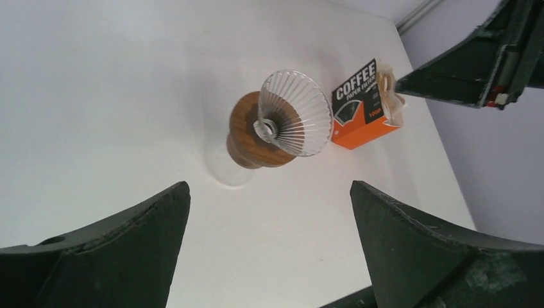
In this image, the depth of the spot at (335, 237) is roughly 0.506 metres.
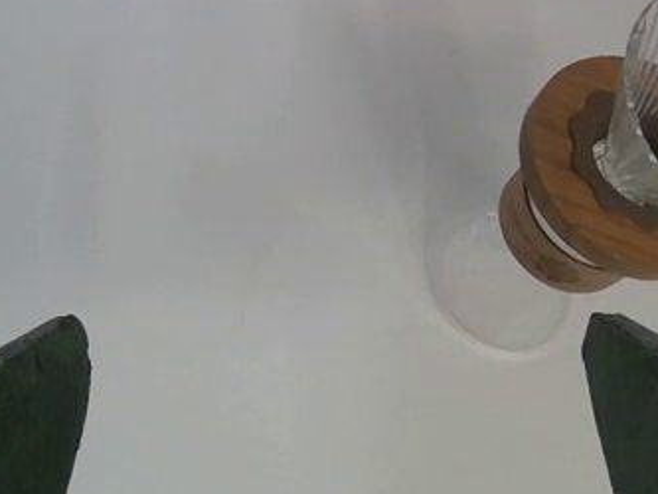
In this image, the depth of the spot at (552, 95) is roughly 0.346 metres.
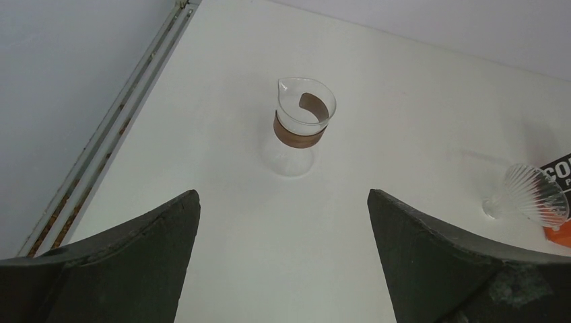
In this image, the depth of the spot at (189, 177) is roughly 0.418 metres.
